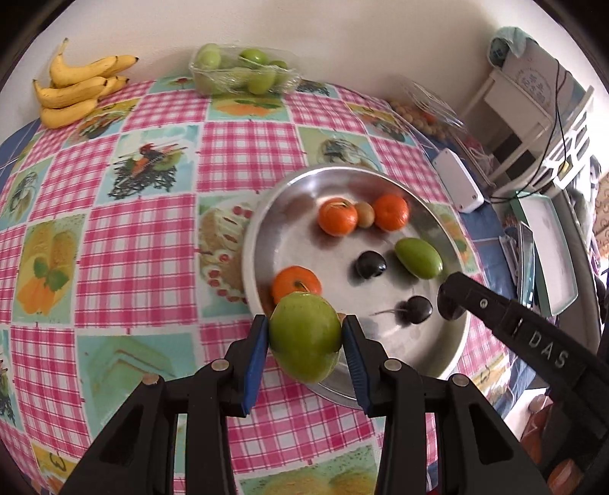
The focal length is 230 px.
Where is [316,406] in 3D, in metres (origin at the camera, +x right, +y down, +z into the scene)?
(0.010, 0.113, 0.157)

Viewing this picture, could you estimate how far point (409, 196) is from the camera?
244 millimetres

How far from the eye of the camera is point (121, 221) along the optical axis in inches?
6.68

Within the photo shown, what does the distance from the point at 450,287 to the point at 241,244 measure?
0.552ft

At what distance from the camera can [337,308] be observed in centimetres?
19.7

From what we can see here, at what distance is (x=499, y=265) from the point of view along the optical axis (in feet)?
1.021

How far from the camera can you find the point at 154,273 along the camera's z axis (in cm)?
16.4

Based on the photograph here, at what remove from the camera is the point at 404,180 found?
0.305m

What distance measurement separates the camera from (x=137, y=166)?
0.197 metres

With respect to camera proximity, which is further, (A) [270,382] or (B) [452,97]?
(B) [452,97]

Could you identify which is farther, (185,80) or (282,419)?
(185,80)

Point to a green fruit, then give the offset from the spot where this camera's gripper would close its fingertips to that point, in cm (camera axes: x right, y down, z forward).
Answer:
[305,337], offset (0.1, 0.0, -2.7)

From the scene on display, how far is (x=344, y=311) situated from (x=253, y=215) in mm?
110

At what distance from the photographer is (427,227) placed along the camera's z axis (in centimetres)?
24.6

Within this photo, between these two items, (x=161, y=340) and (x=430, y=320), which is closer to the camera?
(x=161, y=340)

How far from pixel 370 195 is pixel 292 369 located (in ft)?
0.681

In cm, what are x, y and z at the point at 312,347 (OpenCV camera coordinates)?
(0.4, 3.9, 10.3)

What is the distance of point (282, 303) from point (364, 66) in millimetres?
528
